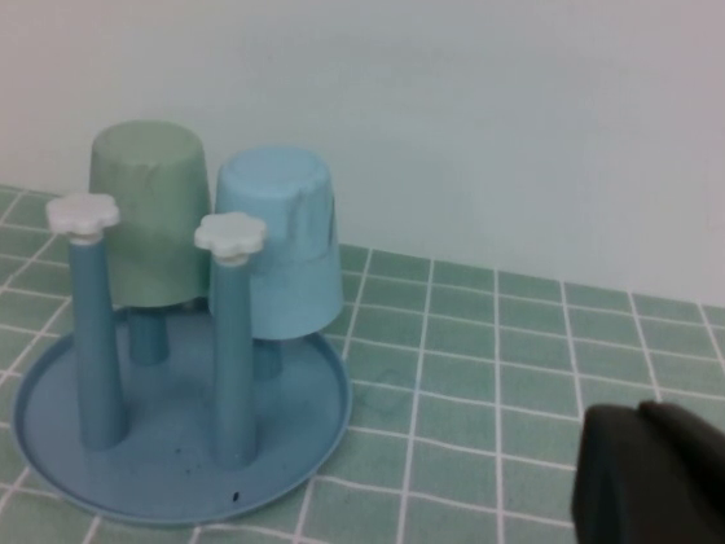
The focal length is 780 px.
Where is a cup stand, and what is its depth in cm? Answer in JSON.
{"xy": [174, 466], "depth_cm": 33.8}
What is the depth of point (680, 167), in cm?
43.9
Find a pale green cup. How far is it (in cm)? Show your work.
Position in the image: (149, 207)
Endpoints: (141, 121), (163, 306)
Apparent span = √((163 − 141)² + (306 − 121)²) = 186 px
Actual span ≈ 8.4 cm
Depth = focal length × actual span ÷ apparent span = 780 × 8.4 ÷ 186 = 35.2 cm
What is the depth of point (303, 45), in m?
0.447
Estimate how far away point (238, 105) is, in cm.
47.4
